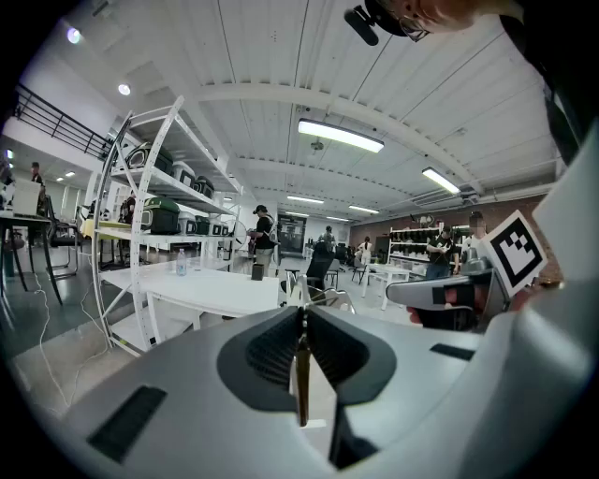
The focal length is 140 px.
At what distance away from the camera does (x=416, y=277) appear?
10.319ft

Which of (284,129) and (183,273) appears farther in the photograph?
(284,129)

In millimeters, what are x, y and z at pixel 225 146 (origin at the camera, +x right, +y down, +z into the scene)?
(-1329, -1641, 2067)

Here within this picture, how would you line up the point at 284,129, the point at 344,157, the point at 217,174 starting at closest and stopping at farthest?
the point at 217,174
the point at 284,129
the point at 344,157

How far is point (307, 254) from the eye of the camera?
4993mm

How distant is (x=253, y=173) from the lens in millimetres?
3512

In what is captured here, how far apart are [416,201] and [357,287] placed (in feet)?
9.95

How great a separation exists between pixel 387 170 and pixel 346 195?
6.070 ft

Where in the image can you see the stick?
[301,374]

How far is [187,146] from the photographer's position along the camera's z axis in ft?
2.94

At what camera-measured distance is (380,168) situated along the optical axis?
8.408 ft

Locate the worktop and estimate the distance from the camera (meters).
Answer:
(206,284), 0.782 meters

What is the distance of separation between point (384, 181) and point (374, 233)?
7.944 feet

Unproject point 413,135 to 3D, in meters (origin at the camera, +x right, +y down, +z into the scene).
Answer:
(1.555, -1.431, 1.367)

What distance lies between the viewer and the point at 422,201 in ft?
10.55

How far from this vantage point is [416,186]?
2.89 metres

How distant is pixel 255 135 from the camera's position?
80.02 inches

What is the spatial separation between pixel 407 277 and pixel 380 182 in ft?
7.77

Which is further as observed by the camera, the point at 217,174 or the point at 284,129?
the point at 284,129
